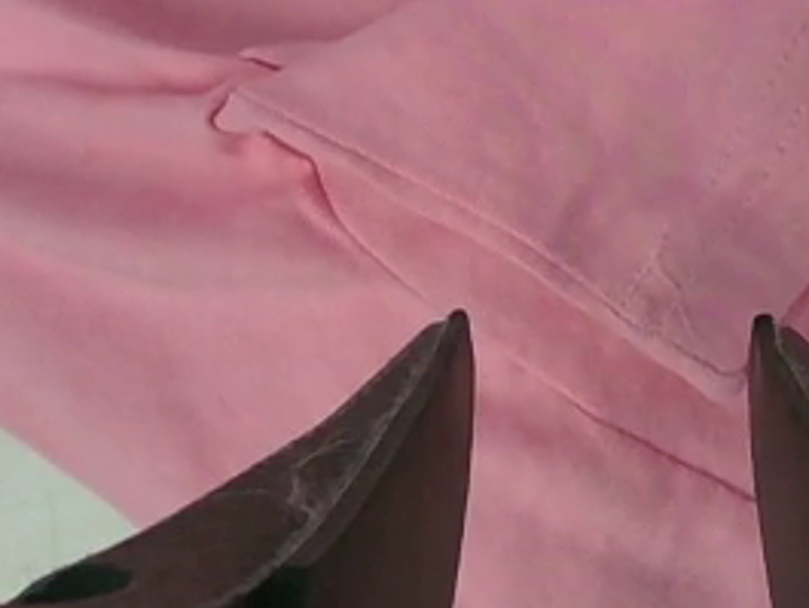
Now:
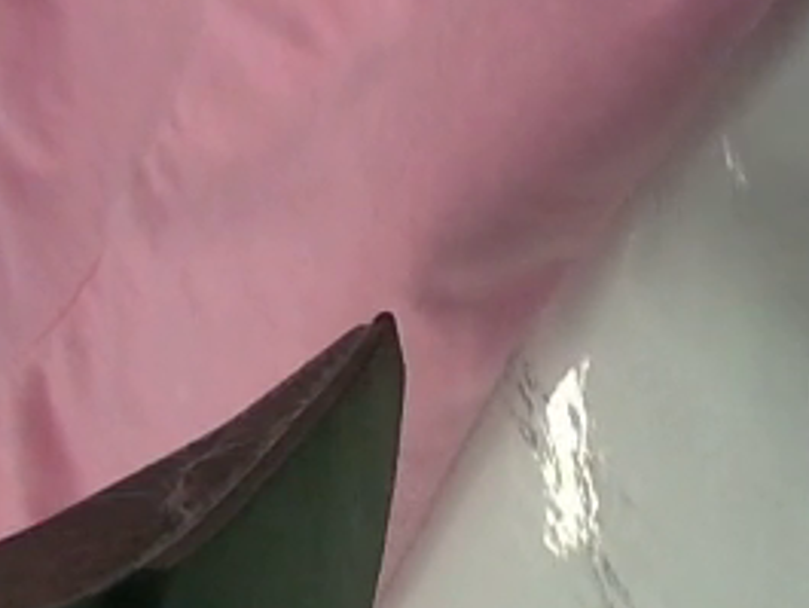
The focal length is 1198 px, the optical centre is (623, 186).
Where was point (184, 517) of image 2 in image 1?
on the gripper
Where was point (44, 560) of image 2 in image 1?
on the gripper
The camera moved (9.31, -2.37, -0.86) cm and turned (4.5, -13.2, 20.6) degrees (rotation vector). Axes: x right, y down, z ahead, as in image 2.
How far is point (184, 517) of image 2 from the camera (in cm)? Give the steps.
Same point in image 1: it moves with the camera, so can't triangulate
Depth ≈ 8.7 cm
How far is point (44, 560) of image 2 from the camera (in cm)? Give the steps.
Same point in image 1: it moves with the camera, so can't triangulate
Depth ≈ 7.8 cm
